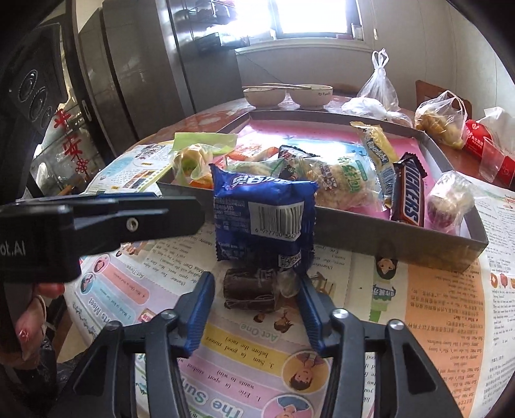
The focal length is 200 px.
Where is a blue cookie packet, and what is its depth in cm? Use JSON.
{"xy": [262, 213], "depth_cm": 10.8}
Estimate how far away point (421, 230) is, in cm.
9.2
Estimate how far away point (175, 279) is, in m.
0.143
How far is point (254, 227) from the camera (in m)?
0.115
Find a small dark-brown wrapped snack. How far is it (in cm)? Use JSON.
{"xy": [251, 289], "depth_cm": 11.2}
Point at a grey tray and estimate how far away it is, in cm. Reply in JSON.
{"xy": [369, 231], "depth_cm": 11.4}
